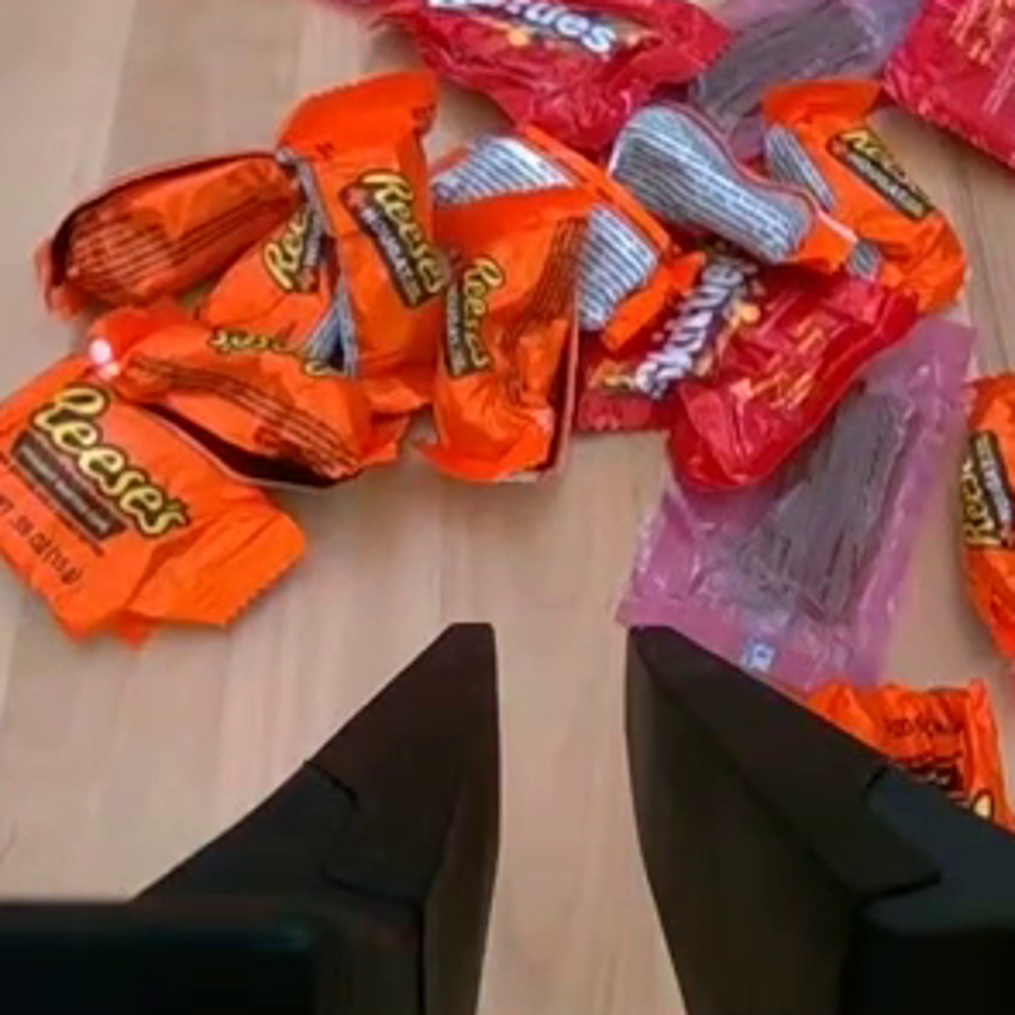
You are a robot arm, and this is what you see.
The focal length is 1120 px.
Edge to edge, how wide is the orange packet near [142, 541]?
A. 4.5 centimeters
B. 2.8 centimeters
A.
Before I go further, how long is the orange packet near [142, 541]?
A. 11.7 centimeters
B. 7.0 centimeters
B.
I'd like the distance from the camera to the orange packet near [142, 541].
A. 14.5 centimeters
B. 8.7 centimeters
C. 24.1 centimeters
C.
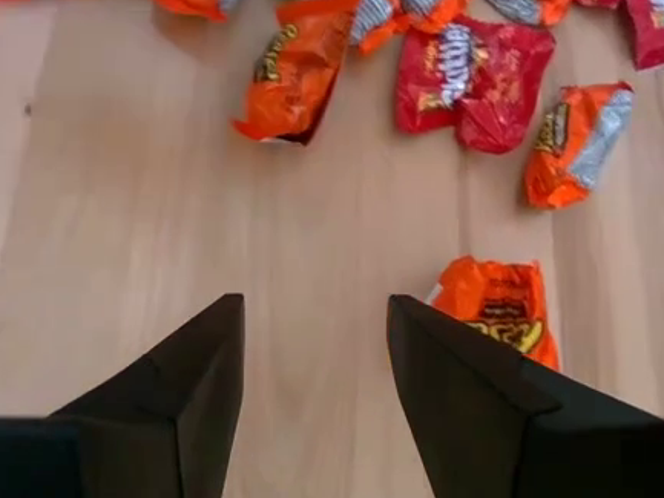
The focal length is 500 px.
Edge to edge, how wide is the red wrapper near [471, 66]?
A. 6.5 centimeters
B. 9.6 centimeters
A.
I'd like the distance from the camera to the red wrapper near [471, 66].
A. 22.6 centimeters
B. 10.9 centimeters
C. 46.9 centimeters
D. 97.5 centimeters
A.
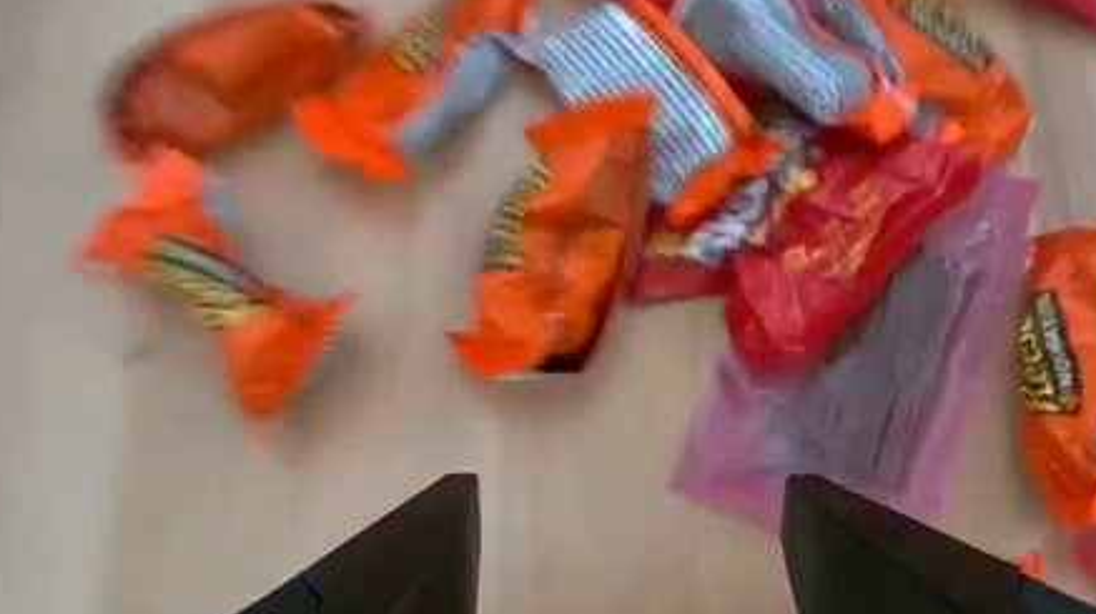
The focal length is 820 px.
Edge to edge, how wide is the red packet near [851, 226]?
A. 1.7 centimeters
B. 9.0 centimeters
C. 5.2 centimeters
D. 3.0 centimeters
D.
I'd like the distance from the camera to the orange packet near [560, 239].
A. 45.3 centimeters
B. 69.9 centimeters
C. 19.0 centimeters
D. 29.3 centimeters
C.
